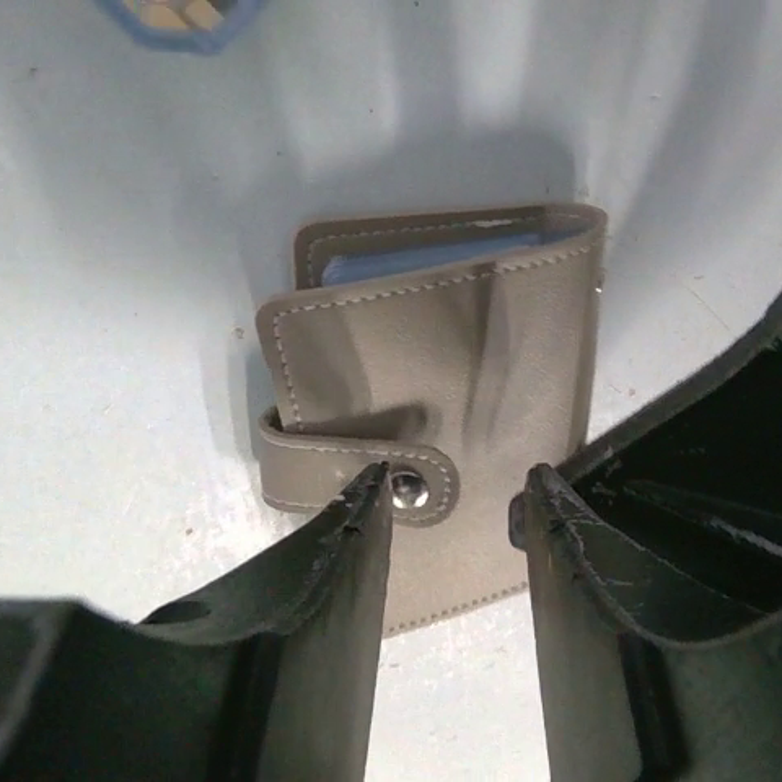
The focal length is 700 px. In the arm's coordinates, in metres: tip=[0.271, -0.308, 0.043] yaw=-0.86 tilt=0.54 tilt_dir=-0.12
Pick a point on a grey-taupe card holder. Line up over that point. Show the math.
Grey-taupe card holder: at (432, 326)
Going straight down, the gripper lands at: (428, 443)
Offset right in the picture ≈ 0.003 m
Offset up in the picture ≈ 0.028 m
Picture right, in the arm's axes = (cos(yaw), sin(yaw)) = (cos(-0.86), sin(-0.86)) = (0.652, -0.758)
Picture up, in the arm's axes = (-sin(yaw), cos(yaw)) = (0.758, 0.652)
Move = offset right · picture right + offset up · picture up = 0.003 · (0.652, -0.758) + 0.028 · (0.758, 0.652) = (0.023, 0.016) m
Target = tip + move = (0.271, -0.308) + (0.023, 0.016) = (0.294, -0.292) m
Distance to move = √(0.023² + 0.016²) = 0.028 m
Lined up before the move (within 0.02 m)? 0.028 ≥ 0.02, so no
